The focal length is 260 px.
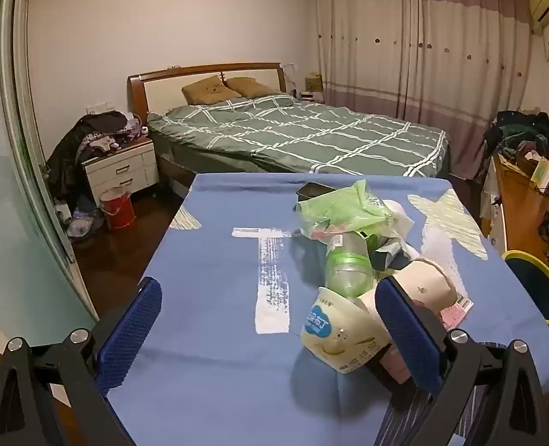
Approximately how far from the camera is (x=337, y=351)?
199mm

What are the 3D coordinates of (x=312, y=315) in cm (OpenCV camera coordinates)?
(3.5, 8.4, 22.6)

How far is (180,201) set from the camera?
1.979m

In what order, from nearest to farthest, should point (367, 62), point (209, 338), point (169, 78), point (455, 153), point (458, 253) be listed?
point (209, 338), point (458, 253), point (169, 78), point (455, 153), point (367, 62)

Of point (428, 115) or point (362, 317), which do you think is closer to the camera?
point (362, 317)

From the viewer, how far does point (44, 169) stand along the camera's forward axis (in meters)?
1.342

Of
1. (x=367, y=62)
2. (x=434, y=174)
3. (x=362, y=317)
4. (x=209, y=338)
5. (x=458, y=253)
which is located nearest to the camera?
(x=362, y=317)

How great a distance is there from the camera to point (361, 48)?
8.608 feet

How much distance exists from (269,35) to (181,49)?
120.5cm

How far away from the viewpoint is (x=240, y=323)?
11.29 inches

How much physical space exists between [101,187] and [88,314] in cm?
109.3

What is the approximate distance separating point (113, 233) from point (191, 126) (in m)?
0.959

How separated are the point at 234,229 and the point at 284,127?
4.648ft

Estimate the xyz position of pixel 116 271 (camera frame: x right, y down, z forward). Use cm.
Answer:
(-93.1, 30.1, 132.9)

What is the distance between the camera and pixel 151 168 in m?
1.854

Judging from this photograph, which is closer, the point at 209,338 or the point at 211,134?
the point at 209,338

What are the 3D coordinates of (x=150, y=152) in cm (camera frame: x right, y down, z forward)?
(-95.2, -53.4, 179.7)

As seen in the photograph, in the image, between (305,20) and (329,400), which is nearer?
(329,400)

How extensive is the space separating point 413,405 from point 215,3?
3.055m

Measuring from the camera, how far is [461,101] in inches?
83.51

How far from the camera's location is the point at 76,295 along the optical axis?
0.773m

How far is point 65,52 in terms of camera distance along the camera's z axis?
1208 mm

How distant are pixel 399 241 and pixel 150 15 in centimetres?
254.2
